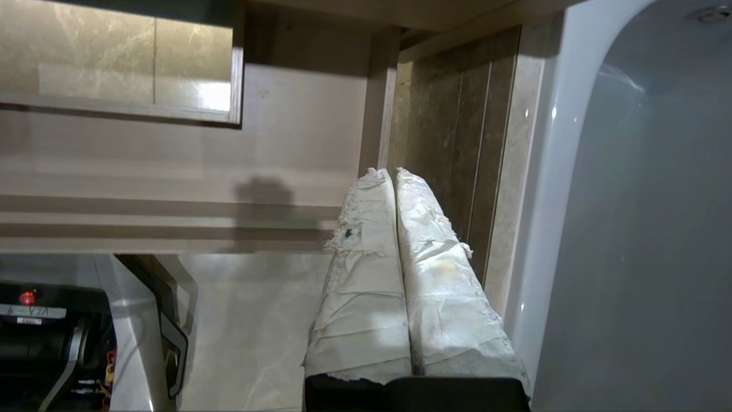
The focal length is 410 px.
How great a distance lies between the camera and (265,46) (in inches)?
28.94

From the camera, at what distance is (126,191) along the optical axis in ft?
2.276

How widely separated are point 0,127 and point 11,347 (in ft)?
1.475

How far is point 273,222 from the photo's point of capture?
0.718m

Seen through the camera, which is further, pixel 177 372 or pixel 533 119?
pixel 177 372

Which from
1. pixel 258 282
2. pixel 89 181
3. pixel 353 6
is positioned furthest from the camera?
pixel 258 282

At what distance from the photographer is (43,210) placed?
0.642 m

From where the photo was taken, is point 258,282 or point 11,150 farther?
point 258,282

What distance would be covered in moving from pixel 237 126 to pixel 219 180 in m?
0.105

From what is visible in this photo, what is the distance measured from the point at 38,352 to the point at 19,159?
1.365ft

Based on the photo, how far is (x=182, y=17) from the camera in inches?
25.88

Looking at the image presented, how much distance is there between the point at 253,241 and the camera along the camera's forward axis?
63.7 centimetres

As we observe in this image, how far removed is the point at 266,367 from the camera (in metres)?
1.167

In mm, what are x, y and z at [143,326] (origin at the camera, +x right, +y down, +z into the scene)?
(-447, 241, 797)

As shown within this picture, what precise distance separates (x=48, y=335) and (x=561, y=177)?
0.973 metres

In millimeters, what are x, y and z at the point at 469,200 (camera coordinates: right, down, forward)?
(167, -9, 664)

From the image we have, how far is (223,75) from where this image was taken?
2.305 ft

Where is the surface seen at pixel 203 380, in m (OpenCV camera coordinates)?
(-0.454, 0.487, 1.110)

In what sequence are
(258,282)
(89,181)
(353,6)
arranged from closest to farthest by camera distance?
(353,6) < (89,181) < (258,282)

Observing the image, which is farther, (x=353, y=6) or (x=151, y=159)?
(x=151, y=159)

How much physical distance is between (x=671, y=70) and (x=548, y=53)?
0.602 m

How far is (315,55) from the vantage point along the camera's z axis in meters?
0.759

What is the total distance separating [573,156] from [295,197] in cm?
50.4
